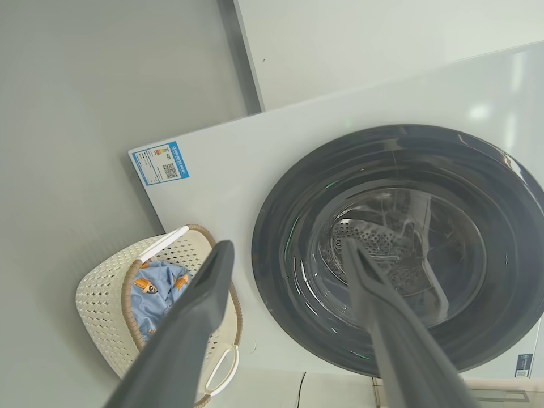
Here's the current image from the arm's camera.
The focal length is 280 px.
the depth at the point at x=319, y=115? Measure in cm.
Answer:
41.2 cm
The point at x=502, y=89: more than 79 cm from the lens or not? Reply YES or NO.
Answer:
NO
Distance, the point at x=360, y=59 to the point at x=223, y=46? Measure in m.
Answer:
0.502 m
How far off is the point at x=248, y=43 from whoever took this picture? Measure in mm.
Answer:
975 mm
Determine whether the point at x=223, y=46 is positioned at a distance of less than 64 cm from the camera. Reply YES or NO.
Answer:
NO
